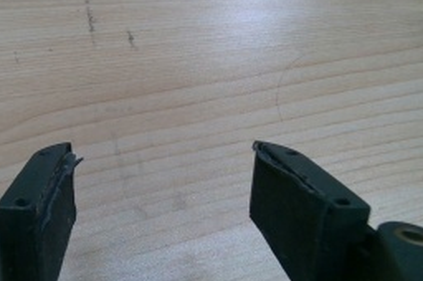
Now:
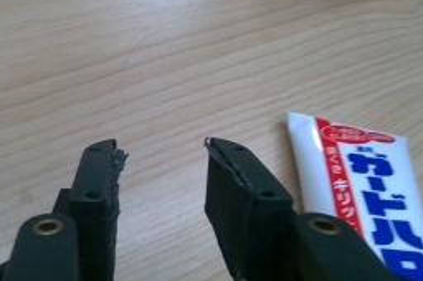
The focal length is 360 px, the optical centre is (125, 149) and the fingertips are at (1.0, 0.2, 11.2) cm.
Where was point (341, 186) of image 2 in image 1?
out of view
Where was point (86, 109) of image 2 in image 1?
[241, 122]
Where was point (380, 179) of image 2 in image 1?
out of view
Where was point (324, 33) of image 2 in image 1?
out of view
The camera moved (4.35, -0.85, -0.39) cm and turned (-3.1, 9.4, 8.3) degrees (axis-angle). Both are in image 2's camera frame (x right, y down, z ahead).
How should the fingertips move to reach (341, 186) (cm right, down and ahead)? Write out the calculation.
In image 1: out of view, so can't triangulate
Depth: about 14.5 cm
Right of the camera = (x - centre x) * depth / focal length = (341 - 125) * 14.5 / 360 = 8.7 cm
Down from the camera = (y - centre y) * depth / focal length = (186 - 149) * 14.5 / 360 = 1.5 cm
From the fingertips = (right, down, depth) - fingertips = (8.7, 1.5, 14.5) - (1.0, 0.2, 11.2) = (7.7, 1.3, 3.3) cm
Between the fingers? no
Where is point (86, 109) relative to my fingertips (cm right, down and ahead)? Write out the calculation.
In image 1: (241, 122)
Lens distortion: small
With the camera's turn undone = (241, 122) rotated by (3.1, -9.4, -8.3) degrees = (173, 92)
Parallax in x = 173 - 86 = 87 px
Pixels from centre = 173 - 125 = 48 px
Depth = (focal length * move right - pixels from centre * move ahead) / parallax = (360 * 4.35 - 48 * (-0.39)) / 87 = (1566 - (-18.72)) / 87 = 1584.72 / 87 = 18.2 cm
Right of the camera = (x - centre x) * depth / focal length = (86 - 125) * 18.2 / 360 = -2.0 cm
Down from the camera = (y - centre y) * depth / focal length = (109 - 149) * 18.2 / 360 = -2.0 cm
From the fingertips = (right, down, depth) - fingertips = (-2.0, -2.0, 18.2) - (1.0, 0.2, 11.2) = (-3.0, -2.2, 7.0) cm
Between the fingers? no
